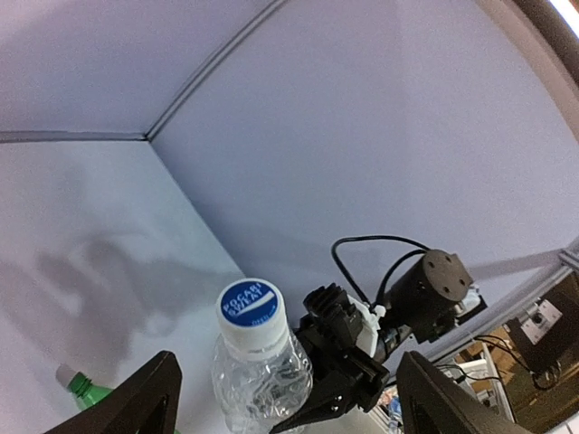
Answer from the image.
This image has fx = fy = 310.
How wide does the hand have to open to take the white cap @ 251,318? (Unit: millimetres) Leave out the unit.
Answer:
28
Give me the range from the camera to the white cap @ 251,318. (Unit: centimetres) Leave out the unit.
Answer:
11.8
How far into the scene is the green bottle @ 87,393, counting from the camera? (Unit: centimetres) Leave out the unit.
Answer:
28.0
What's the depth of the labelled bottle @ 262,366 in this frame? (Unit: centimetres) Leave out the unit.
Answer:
13.1
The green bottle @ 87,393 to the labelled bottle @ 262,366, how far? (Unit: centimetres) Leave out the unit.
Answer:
31.8
